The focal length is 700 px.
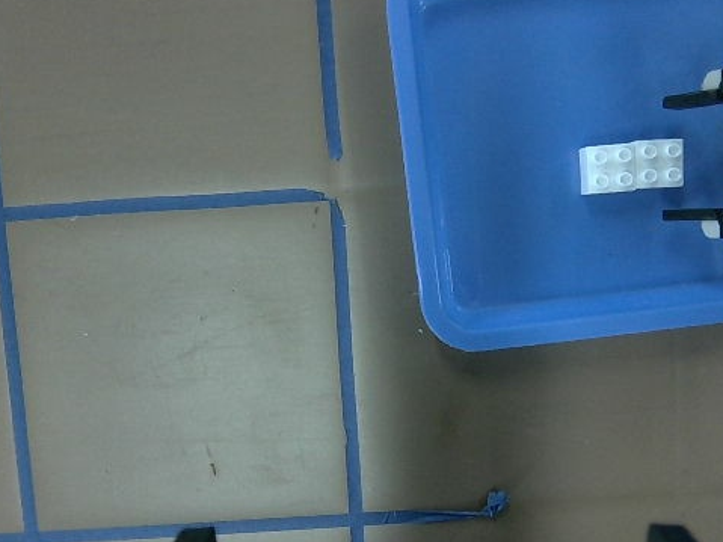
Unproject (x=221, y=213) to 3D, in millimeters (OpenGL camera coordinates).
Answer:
(-100, 41, -502)

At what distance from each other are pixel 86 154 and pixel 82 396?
0.175m

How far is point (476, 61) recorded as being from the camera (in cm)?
48.4

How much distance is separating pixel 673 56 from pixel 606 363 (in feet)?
0.724

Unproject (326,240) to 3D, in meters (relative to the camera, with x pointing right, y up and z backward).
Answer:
(-0.025, 0.022, -0.501)

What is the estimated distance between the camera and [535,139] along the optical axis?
0.488 meters

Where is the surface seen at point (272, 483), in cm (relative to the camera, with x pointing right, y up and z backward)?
(-6.6, -15.8, -51.7)

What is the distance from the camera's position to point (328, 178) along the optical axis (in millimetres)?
497

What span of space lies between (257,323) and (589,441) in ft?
0.845

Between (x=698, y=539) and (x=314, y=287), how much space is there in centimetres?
34.2

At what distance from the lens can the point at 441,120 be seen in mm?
488

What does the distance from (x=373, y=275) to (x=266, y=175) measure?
0.104 metres

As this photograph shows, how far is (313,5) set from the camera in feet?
1.598

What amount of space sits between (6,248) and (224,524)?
0.256m

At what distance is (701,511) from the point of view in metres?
0.508

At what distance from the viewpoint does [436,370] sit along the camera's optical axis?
1.659ft

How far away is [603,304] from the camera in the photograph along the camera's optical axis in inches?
19.18

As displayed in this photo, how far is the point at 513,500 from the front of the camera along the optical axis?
51.2 centimetres
